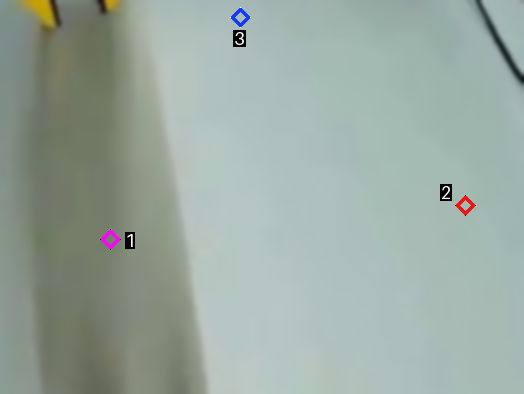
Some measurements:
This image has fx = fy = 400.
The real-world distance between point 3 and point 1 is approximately 17.8 cm.
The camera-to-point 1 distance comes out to 15.6 cm.
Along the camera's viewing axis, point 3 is 25.5 cm out.
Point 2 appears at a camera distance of 22.9 cm.
